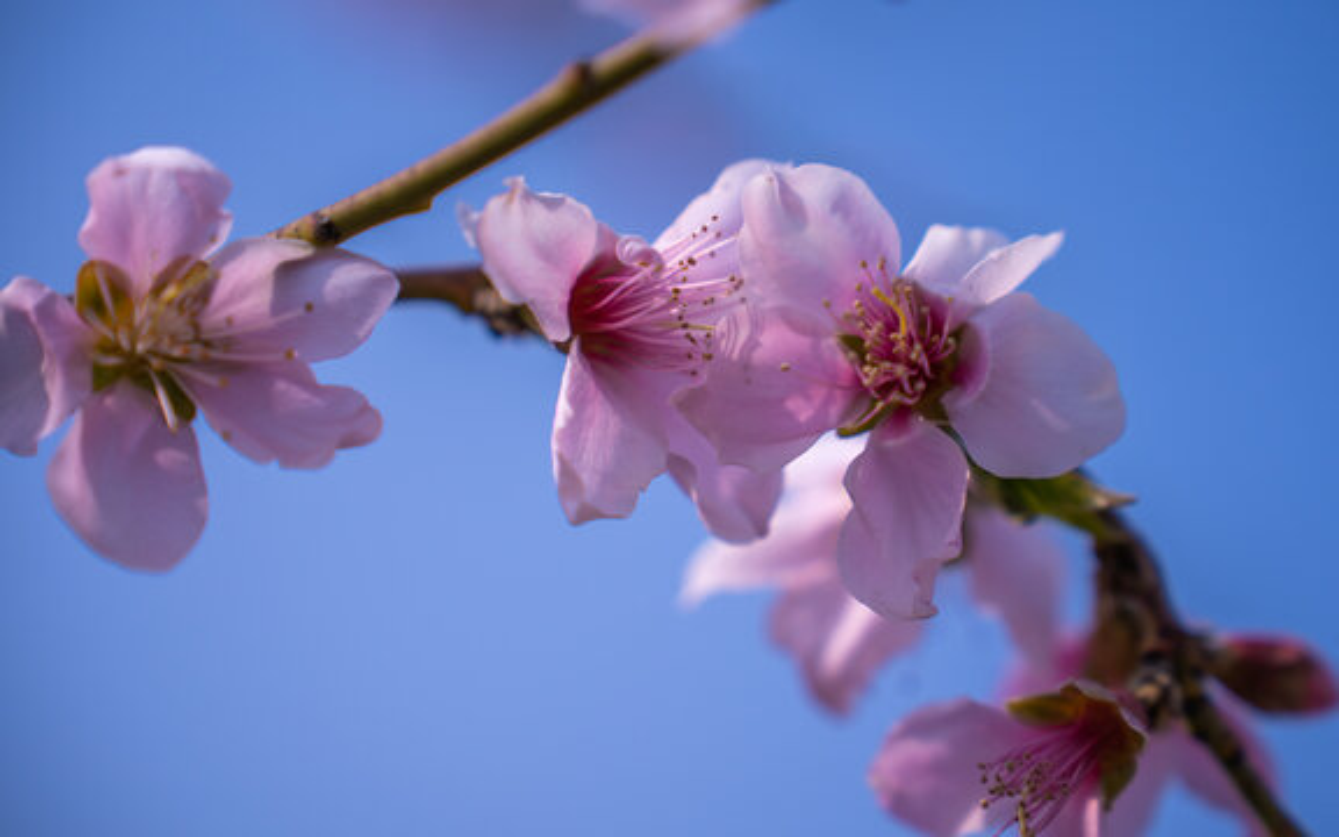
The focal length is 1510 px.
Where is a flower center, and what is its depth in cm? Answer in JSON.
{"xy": [656, 301], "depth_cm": 13.2}
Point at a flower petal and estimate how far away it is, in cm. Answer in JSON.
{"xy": [296, 298], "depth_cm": 12.3}
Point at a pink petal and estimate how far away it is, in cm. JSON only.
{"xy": [903, 517], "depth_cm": 12.3}
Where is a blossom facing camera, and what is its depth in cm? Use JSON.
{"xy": [898, 370], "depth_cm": 12.6}
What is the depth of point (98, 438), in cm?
12.3
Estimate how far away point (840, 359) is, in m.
0.127
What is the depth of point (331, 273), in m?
0.121
